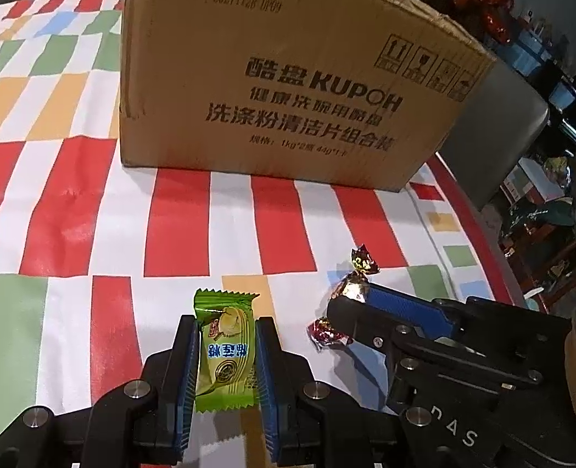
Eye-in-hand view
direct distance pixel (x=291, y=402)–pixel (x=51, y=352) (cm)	12.5
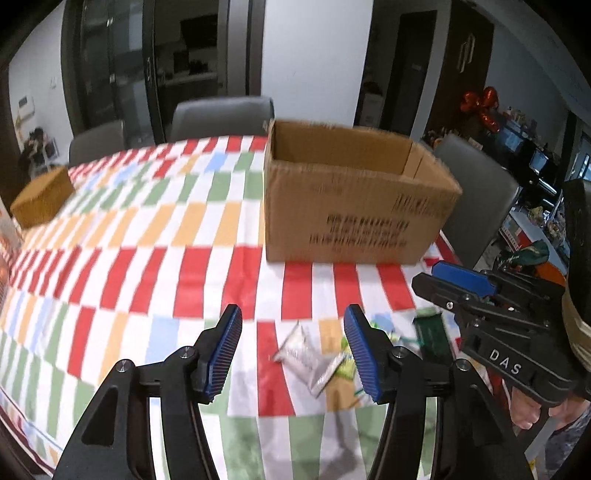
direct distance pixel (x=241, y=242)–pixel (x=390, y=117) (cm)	336.8
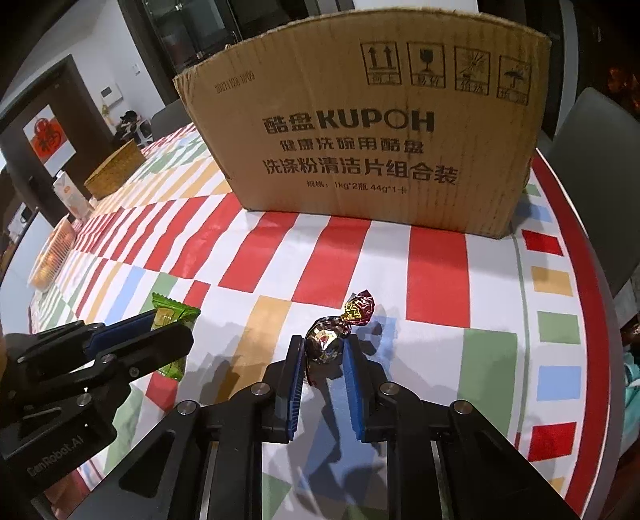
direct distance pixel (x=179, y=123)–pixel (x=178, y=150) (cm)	39.5
